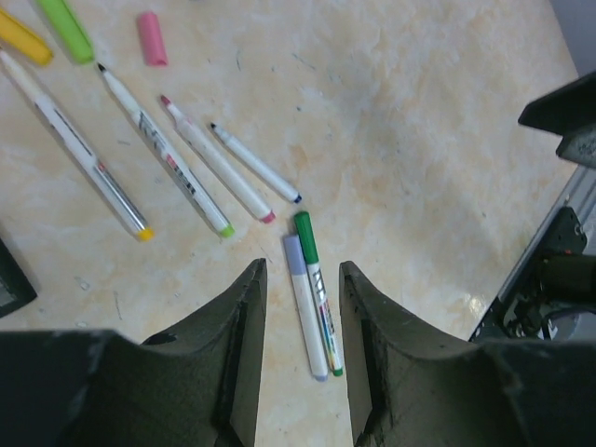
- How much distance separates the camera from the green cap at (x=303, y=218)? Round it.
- about 28 cm
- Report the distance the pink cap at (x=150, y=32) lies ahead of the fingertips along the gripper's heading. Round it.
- about 16 cm
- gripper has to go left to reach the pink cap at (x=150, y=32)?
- yes
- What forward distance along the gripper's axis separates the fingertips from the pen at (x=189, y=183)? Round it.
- about 9 cm
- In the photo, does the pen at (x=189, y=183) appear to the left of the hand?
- yes
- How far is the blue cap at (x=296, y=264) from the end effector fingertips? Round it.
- about 13 cm
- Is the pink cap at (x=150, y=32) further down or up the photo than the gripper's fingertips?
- up
